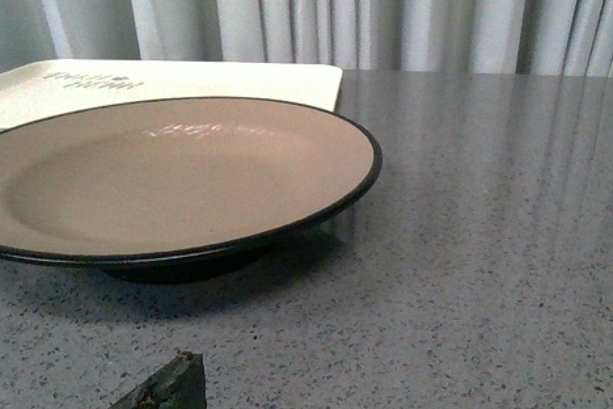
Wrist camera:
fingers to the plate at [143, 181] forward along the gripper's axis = 8.2 in
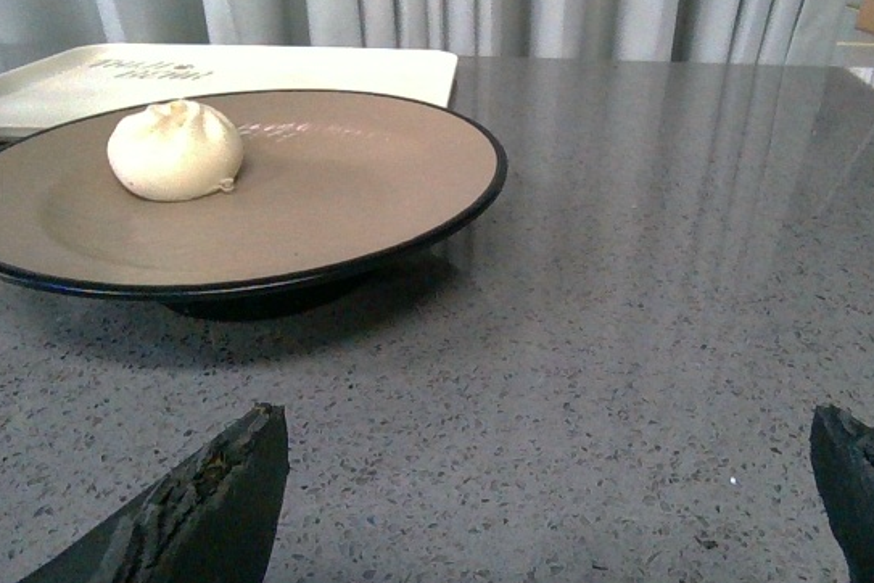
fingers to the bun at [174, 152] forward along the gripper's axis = 7.6 in
